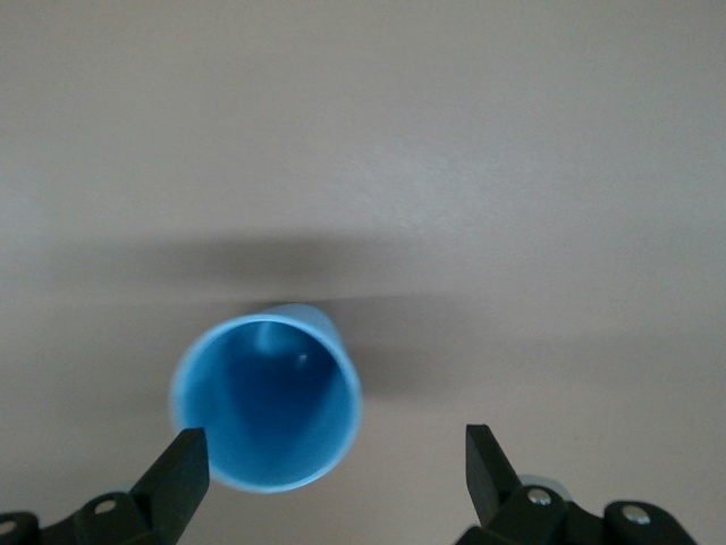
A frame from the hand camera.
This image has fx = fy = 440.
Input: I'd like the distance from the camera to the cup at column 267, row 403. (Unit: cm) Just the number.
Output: 26.8
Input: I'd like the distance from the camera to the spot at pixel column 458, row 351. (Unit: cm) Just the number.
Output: 30.8
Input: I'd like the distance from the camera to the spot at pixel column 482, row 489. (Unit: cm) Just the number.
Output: 12.6
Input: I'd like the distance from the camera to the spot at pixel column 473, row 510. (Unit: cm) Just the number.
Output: 32.3
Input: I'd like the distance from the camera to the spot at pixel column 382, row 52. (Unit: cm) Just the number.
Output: 28.3
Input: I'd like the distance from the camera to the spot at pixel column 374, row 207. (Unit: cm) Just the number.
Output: 29.5
